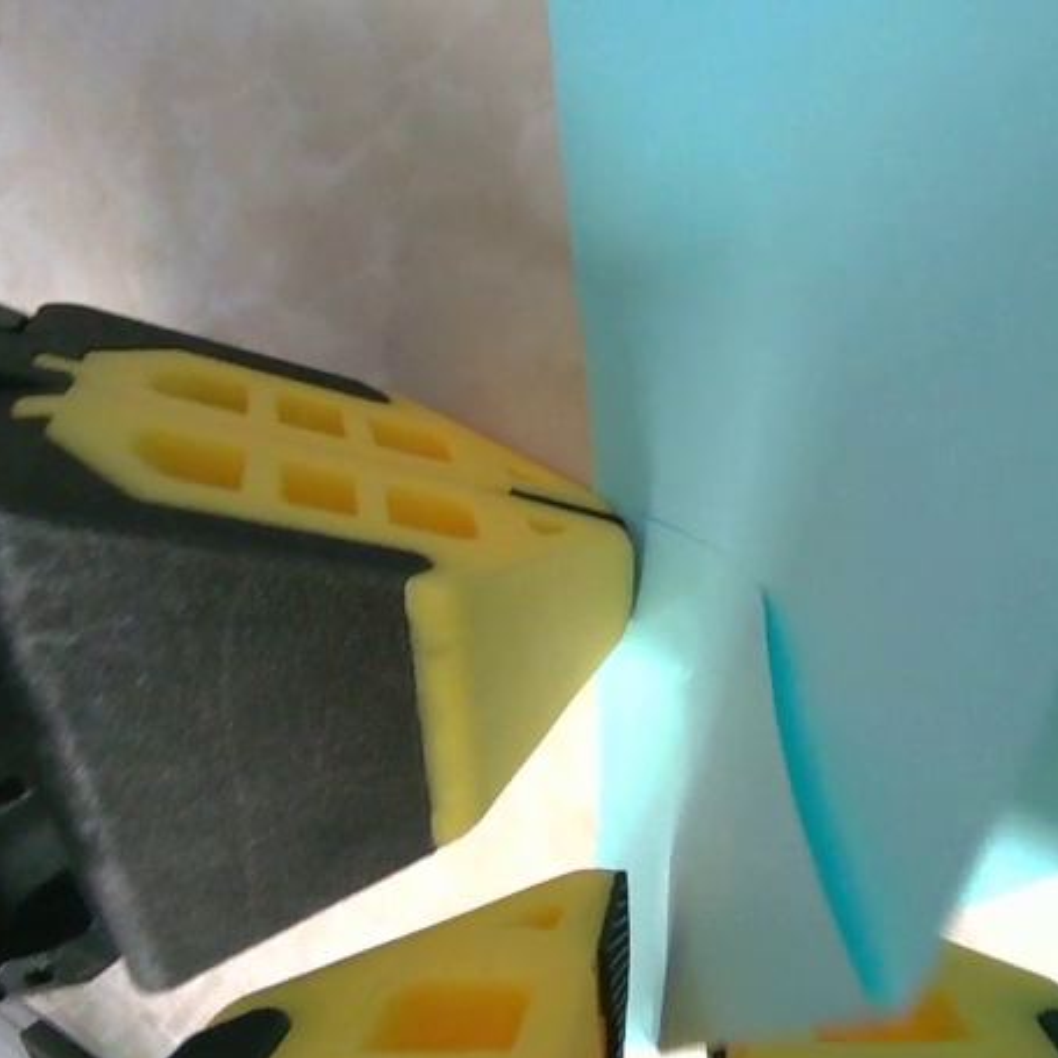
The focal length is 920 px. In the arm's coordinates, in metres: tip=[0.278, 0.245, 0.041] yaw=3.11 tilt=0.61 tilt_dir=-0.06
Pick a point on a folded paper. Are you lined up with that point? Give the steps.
Folded paper: at (940, 349)
Spot straight below the gripper: (808, 757)
Error right in the picture ≈ 0.011 m
Error up in the picture ≈ 0.053 m
Picture right, in the arm's axes = (cos(yaw), sin(yaw)) = (cos(3.11), sin(3.11)) = (-1.000, 0.032)
Picture up, in the arm's axes = (-sin(yaw), cos(yaw)) = (-0.032, -1.000)
Move = error right * picture right + error up * picture up = 0.011 * (-1.000, 0.032) + 0.053 * (-0.032, -1.000) = (-0.013, -0.053) m
Goal = tip + move = (0.278, 0.245) + (-0.013, -0.053) = (0.265, 0.192) m
Distance to move = sqrt((-0.013)^2 + (-0.053)^2) = 0.055 m
Lined up (within 0.02 m)? 0.055 >= 0.02, so no
